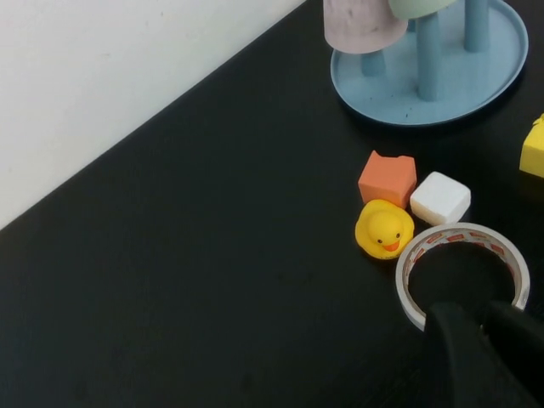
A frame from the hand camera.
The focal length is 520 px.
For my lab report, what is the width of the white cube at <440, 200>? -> ~4.4 cm
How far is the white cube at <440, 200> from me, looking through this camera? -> ~42.9 cm
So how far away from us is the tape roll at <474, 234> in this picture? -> ~41.9 cm
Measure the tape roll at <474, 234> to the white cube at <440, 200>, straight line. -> ~3.8 cm
